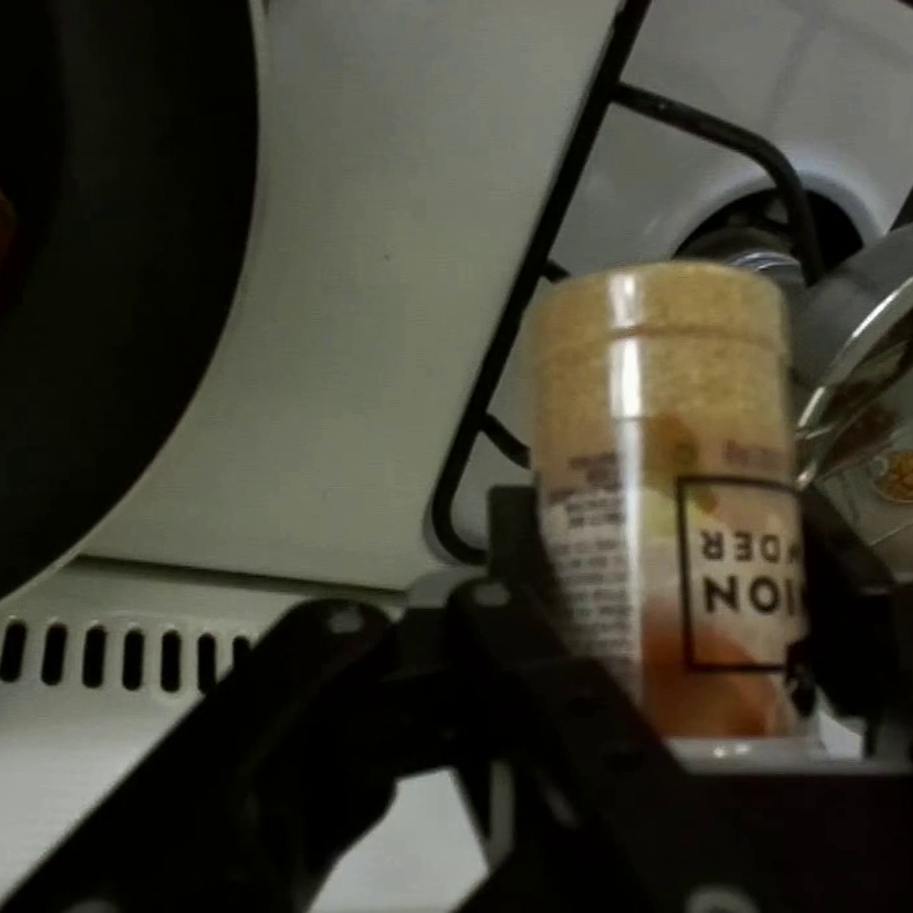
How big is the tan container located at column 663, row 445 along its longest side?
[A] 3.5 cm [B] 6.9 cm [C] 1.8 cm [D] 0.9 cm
B
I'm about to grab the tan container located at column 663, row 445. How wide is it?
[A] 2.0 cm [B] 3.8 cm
B
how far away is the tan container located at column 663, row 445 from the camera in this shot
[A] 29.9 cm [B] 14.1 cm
B
